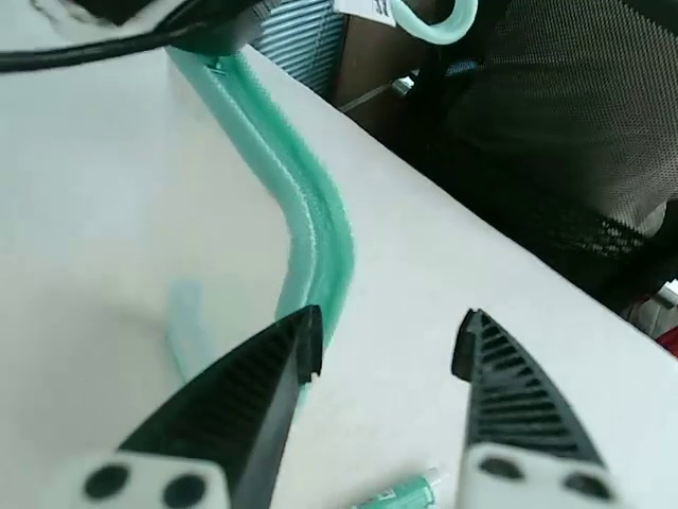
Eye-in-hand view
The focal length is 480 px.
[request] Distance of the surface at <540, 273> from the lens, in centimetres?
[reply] about 48 cm
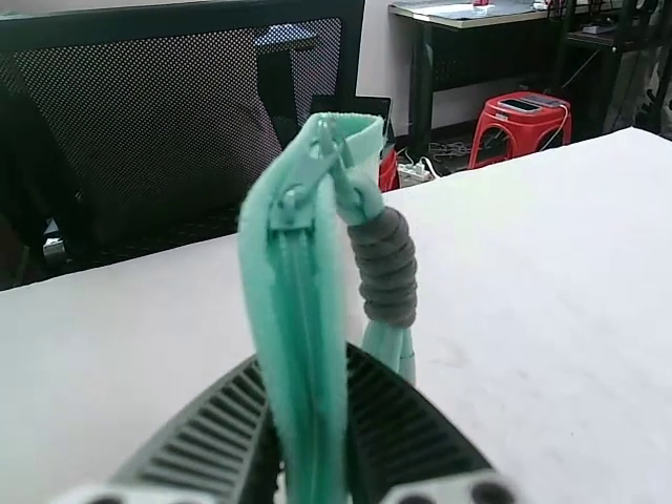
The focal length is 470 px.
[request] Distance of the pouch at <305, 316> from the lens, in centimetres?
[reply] about 10 cm
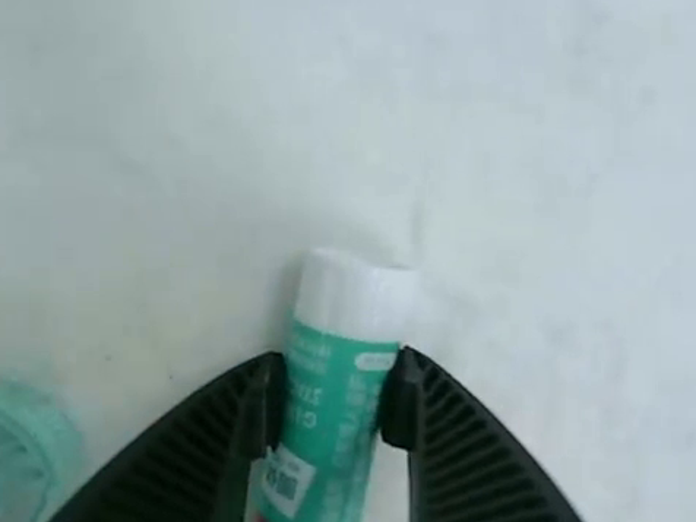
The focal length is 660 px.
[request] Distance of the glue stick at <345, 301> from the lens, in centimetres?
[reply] about 13 cm
